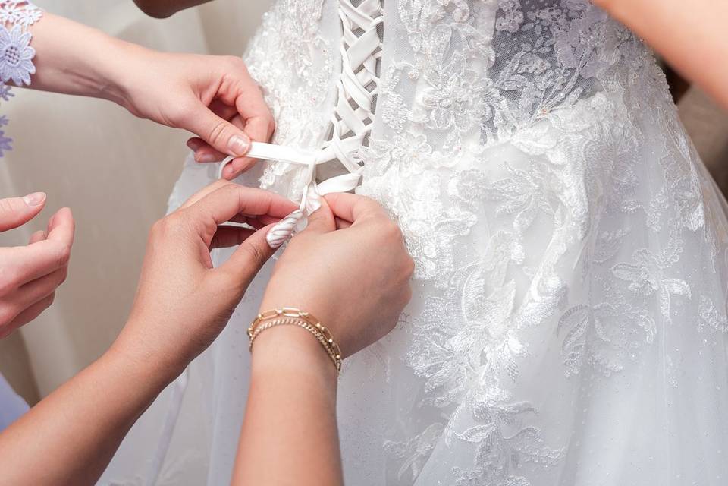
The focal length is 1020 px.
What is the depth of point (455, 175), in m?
0.77
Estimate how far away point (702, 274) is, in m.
0.82
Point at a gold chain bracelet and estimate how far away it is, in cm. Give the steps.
Pixel: (300, 322)
Edges: (257, 315), (338, 345)
Apparent size = √((338 - 257)² + (345 - 315)²) = 86 px
Real size ≈ 5.8 cm
Depth = focal length · real size / apparent size = 1020 · 5.8 / 86 = 68.8 cm
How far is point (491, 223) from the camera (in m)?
0.79
